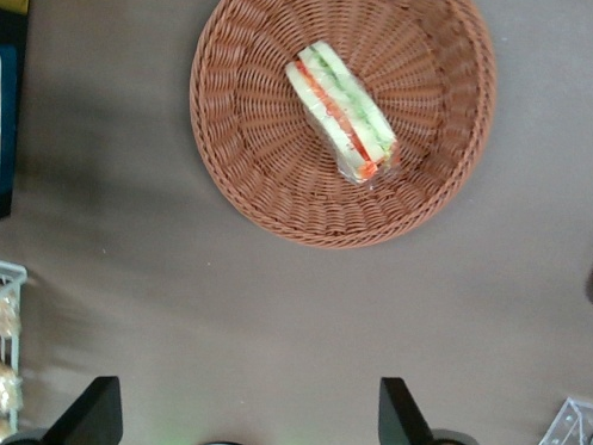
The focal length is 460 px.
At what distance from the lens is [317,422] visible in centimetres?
64.6

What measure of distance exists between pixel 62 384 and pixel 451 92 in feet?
2.118

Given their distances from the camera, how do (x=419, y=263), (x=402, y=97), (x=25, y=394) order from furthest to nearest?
(x=25, y=394) > (x=419, y=263) > (x=402, y=97)

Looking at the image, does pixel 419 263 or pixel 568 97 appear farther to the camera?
pixel 419 263

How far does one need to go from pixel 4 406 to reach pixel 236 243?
0.411m

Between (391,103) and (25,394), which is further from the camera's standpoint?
(25,394)

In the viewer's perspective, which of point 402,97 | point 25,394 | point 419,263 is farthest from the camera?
point 25,394

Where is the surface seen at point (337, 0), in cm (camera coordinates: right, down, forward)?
(4.0, -21.9, 46.3)

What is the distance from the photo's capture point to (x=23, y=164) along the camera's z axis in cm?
55.5

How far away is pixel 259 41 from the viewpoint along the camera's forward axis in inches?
18.97

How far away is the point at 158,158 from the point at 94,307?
0.753ft

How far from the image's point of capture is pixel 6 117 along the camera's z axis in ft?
1.505

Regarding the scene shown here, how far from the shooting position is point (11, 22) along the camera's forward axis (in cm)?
45.6

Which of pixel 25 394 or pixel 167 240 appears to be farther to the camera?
pixel 25 394

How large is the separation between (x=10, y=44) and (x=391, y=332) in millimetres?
536

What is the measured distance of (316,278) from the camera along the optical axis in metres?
0.576

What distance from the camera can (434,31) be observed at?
1.498ft

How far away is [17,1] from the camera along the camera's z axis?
1.498 feet

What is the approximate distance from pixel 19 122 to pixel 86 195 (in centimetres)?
11.1

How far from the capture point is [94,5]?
0.492 metres

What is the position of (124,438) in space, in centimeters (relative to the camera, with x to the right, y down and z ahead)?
(-26.0, 32.7, 68.2)

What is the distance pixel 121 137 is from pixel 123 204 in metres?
0.081

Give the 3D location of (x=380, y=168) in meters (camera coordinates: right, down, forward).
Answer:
(0.090, -0.058, 0.504)
